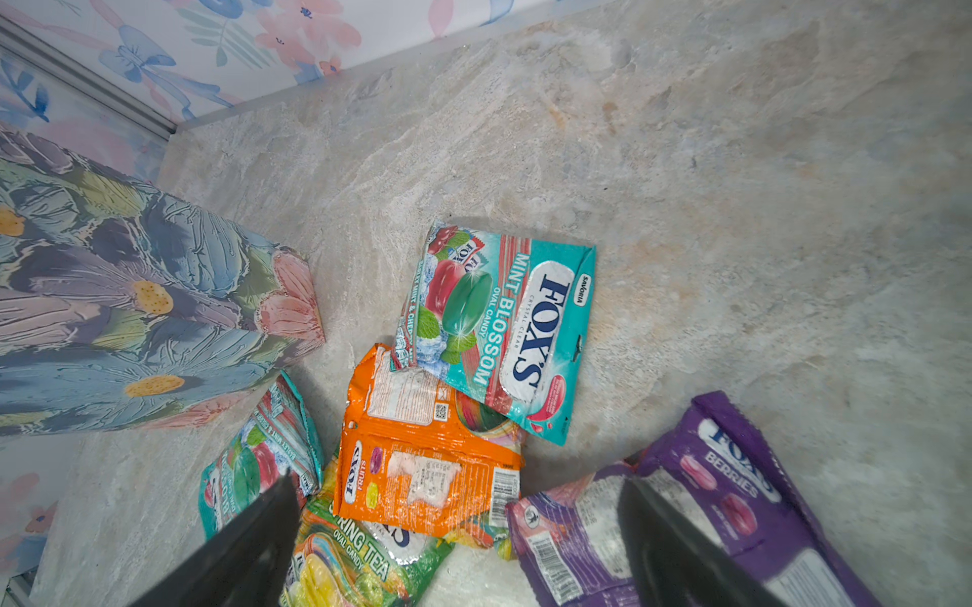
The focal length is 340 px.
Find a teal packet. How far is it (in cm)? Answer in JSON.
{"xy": [497, 306], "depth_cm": 25.0}
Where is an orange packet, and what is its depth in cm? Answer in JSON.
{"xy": [430, 460], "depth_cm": 24.7}
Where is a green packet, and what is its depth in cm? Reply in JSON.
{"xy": [359, 563], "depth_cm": 25.8}
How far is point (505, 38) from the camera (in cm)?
34.5
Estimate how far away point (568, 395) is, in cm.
23.5
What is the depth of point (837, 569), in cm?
15.7
